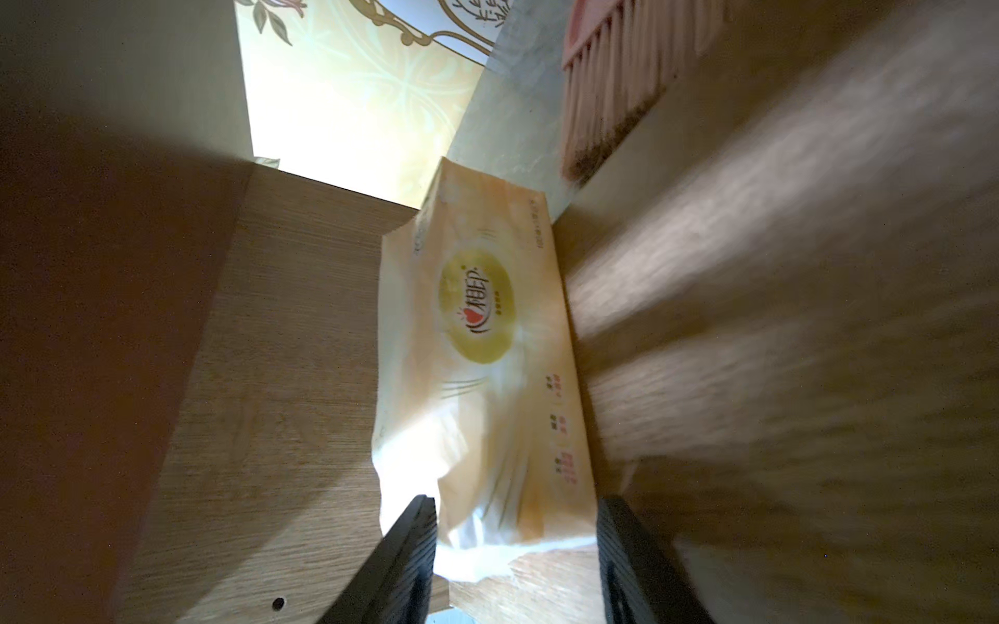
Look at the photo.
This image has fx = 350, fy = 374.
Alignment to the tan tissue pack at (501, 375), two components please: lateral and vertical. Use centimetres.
You'd go 0.3 cm to the left and 2.6 cm up.
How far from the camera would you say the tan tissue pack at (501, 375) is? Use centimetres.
That's 10.5 cm.
